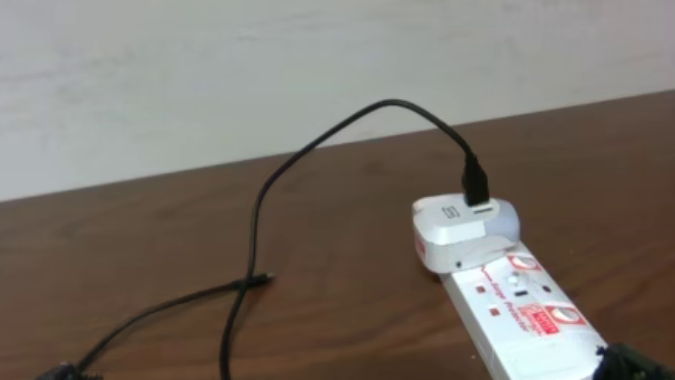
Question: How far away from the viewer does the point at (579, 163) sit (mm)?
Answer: 504 mm

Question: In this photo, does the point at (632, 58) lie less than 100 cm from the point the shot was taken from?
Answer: yes

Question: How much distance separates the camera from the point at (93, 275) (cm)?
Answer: 43.4 cm

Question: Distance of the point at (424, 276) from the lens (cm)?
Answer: 37.9 cm

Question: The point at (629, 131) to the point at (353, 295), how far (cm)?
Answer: 38.6 cm

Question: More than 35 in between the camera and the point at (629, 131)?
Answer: no

